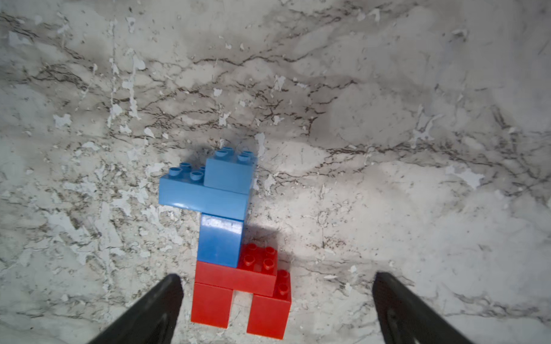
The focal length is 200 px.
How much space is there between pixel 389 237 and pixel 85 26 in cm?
28.9

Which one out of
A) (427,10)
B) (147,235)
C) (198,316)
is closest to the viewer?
(427,10)

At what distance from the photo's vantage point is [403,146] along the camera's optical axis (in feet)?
0.536

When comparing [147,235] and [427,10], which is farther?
[147,235]

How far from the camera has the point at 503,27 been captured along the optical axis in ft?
0.469

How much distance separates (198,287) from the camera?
0.526 ft

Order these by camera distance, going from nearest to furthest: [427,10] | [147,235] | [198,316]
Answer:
[427,10]
[198,316]
[147,235]

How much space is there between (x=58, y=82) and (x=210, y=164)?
0.143 metres

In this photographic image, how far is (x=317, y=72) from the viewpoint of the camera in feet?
0.498

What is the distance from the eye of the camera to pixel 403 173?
0.168 metres

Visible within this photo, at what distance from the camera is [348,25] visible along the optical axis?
0.473 ft

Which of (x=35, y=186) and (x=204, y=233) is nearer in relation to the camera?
(x=204, y=233)

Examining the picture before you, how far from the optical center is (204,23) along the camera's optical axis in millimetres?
146

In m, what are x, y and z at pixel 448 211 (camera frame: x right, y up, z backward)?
(0.147, -0.032, -0.175)

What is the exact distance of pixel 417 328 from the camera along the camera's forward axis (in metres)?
0.072

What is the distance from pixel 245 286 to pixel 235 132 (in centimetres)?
11.4

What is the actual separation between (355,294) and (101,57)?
28.7cm

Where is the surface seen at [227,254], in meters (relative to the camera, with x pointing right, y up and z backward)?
(-0.036, -0.058, -0.154)

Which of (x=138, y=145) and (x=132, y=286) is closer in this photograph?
(x=138, y=145)

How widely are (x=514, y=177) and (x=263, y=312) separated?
227 millimetres

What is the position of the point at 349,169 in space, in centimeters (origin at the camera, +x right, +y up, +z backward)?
(6.1, 0.2, -16.9)

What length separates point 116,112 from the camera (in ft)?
0.530
